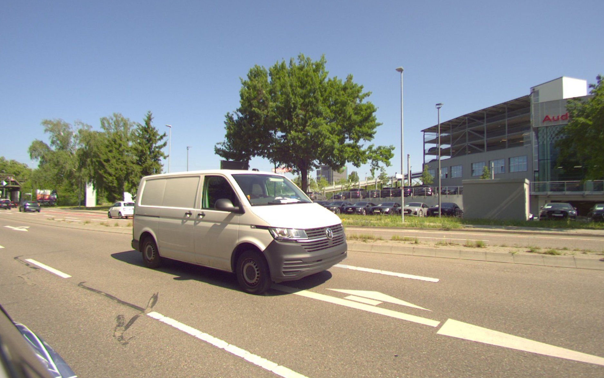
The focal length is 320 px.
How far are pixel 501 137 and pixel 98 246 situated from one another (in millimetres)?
79419

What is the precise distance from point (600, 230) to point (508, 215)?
5655mm

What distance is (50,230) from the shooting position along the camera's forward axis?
15407 millimetres

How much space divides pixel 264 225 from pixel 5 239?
12389 mm

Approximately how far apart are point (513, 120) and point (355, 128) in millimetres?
62258

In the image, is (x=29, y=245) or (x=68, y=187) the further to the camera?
(x=68, y=187)

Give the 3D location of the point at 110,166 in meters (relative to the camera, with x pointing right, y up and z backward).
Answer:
(-28.85, 3.31, -48.23)

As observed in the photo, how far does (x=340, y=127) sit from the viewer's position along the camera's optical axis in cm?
2854

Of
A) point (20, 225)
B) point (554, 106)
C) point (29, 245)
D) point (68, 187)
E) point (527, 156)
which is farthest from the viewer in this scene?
point (68, 187)

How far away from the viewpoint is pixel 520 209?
67.8ft

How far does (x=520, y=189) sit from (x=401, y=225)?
28.9 ft

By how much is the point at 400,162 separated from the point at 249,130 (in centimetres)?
1145

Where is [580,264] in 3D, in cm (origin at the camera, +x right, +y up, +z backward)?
(523, -138, -608)

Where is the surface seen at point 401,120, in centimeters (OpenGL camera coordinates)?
(679, 451, -2211)

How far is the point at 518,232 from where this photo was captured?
15328 millimetres

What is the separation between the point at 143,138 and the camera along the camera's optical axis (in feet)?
148

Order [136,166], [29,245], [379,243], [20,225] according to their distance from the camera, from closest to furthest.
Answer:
[379,243], [29,245], [20,225], [136,166]

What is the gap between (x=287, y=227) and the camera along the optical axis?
19.6 ft

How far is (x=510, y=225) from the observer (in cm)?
1836

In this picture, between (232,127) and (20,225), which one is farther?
(232,127)

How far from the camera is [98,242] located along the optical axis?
10671 mm

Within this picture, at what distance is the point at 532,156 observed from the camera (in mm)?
63284

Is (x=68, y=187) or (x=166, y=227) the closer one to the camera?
(x=166, y=227)
